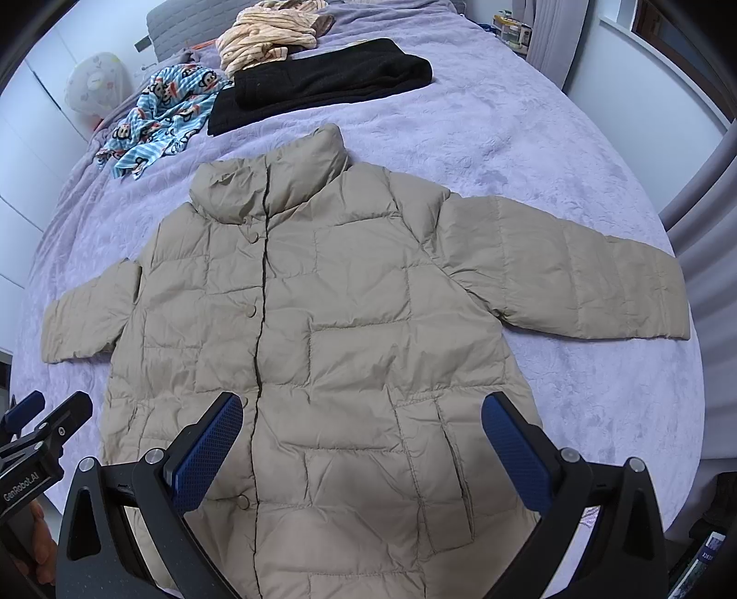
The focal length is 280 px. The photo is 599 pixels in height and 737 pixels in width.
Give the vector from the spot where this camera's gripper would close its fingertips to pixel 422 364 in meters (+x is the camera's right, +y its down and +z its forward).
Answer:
(0.055, 0.008, 0.122)

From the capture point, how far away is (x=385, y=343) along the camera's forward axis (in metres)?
0.264

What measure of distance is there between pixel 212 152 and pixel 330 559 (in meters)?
0.655

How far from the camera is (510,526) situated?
0.587 feet

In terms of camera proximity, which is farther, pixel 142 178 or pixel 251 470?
pixel 142 178

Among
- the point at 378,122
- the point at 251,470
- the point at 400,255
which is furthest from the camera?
the point at 378,122

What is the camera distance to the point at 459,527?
18.8 cm

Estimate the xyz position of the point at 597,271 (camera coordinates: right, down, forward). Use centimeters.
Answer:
(30.6, -5.7, 26.8)

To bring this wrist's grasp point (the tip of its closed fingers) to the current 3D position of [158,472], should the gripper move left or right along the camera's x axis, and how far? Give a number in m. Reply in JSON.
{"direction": "left", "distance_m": 0.058}

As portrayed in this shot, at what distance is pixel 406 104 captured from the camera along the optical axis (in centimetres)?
43.1

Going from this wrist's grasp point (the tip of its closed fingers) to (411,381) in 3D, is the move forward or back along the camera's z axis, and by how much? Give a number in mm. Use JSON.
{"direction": "forward", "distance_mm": 122}

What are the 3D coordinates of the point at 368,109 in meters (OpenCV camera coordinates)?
(0.015, -0.388, 0.435)

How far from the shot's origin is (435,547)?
0.610ft

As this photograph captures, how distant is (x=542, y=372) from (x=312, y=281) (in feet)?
0.904

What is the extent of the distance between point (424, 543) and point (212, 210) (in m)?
0.468

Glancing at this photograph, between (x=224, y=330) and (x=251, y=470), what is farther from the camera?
(x=224, y=330)

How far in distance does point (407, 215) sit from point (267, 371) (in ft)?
0.755

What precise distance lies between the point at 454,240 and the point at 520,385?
165 millimetres

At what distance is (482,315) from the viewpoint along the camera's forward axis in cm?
25.8

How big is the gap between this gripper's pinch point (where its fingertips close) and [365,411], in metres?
0.128

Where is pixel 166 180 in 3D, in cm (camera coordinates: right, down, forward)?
(-40.4, -28.0, 44.2)

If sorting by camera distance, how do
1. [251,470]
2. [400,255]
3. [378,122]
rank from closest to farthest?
[251,470]
[400,255]
[378,122]

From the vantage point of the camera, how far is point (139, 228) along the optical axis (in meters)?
0.417

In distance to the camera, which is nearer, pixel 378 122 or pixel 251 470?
pixel 251 470

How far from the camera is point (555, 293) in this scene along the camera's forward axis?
0.854ft

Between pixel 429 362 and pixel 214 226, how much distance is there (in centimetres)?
33.8

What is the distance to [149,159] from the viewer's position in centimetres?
47.8
